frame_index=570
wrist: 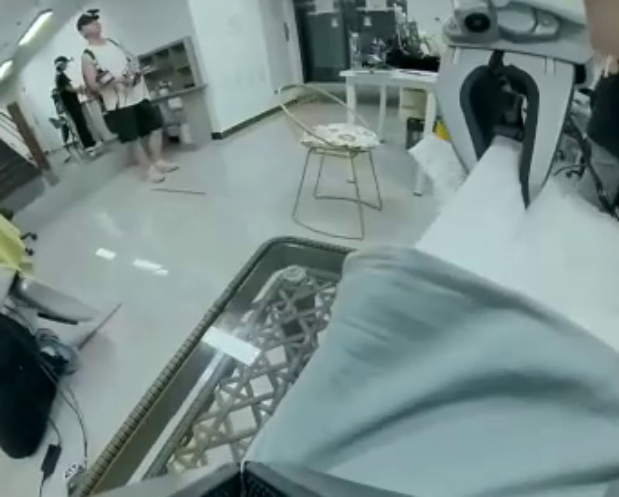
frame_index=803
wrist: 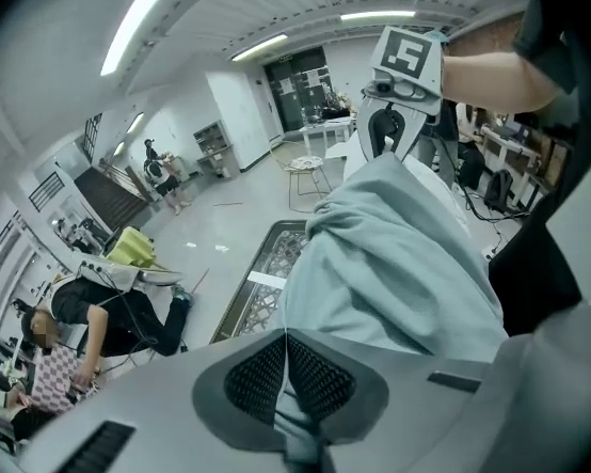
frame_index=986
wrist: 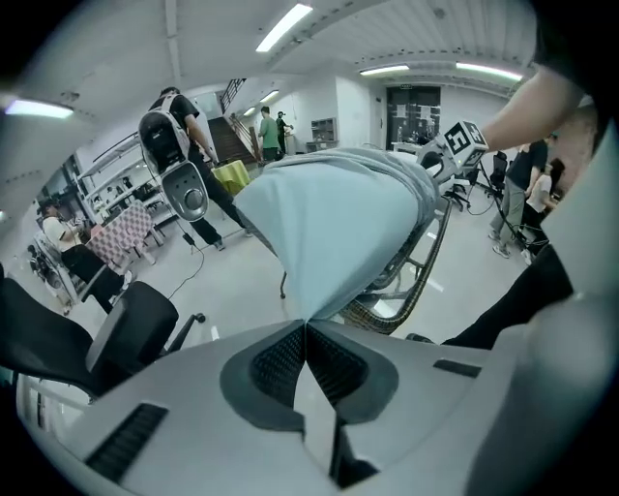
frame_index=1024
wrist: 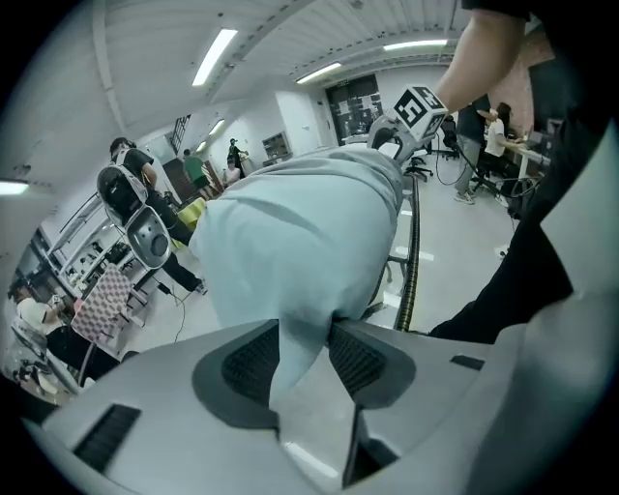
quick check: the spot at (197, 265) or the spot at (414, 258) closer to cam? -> spot at (414, 258)
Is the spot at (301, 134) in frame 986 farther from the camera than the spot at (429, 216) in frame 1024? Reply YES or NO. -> YES.
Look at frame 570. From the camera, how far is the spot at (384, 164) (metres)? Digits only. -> 2.50
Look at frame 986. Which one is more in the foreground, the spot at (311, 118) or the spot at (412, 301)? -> spot at (412, 301)
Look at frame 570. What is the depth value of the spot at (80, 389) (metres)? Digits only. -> 0.80
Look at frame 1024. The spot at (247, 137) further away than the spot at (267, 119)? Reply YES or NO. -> YES.
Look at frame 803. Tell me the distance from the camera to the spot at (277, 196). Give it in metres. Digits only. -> 2.28
